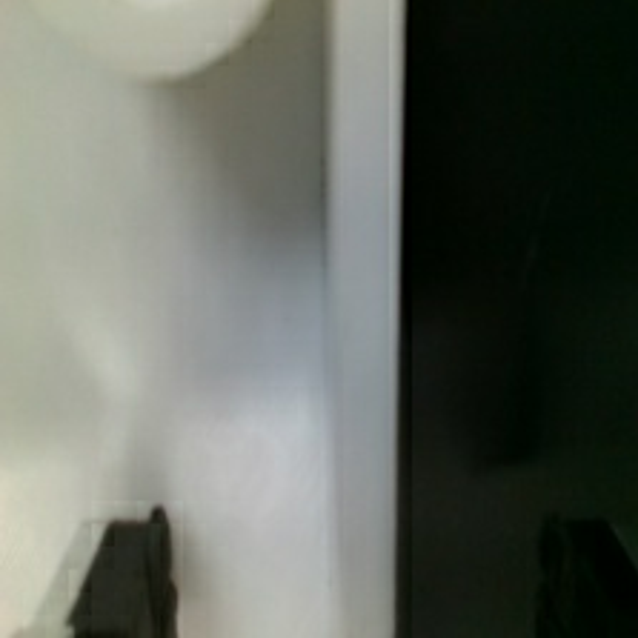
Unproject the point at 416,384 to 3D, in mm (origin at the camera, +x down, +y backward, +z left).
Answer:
(6, -78, -17)

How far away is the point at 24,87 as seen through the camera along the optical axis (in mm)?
69

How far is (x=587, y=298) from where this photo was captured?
8.9cm

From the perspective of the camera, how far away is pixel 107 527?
8.5 centimetres

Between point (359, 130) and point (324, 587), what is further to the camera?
point (324, 587)

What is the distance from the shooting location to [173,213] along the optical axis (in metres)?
0.075

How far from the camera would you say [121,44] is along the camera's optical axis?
69mm

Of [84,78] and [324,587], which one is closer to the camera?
[84,78]

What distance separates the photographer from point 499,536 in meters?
0.085

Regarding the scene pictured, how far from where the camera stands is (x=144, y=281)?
0.077 metres

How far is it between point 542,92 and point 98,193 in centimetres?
7.6

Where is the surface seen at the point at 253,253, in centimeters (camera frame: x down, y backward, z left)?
(-0.6, -7.7, 1.1)

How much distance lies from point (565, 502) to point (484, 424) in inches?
0.89

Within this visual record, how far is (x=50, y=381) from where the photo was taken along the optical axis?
8.0 cm

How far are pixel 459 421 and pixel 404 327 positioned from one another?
15 mm

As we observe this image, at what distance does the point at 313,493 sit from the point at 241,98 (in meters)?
0.044

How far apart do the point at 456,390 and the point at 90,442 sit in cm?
6.6

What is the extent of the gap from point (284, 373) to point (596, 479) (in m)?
0.069

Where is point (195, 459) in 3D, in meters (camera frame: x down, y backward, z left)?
(0.015, -0.085, 0.023)

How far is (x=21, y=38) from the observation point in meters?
0.068
